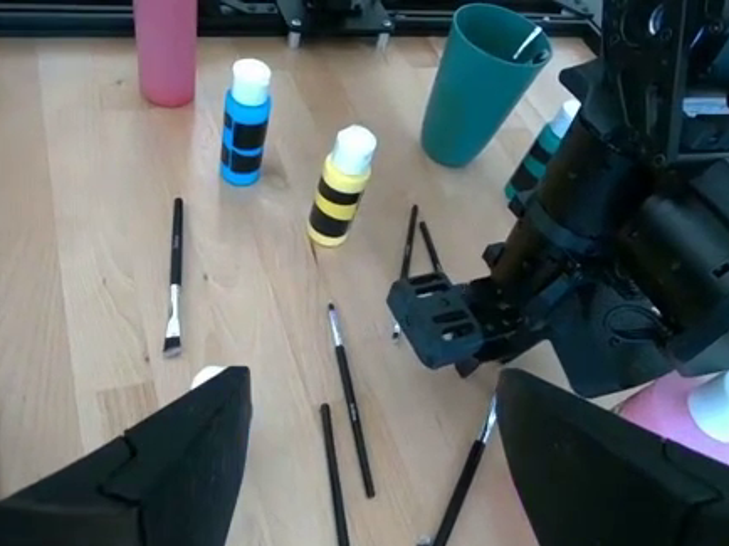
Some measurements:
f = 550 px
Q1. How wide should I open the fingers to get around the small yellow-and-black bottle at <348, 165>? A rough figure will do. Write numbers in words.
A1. Three centimetres

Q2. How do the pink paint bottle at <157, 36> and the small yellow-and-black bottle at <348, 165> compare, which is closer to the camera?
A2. The small yellow-and-black bottle

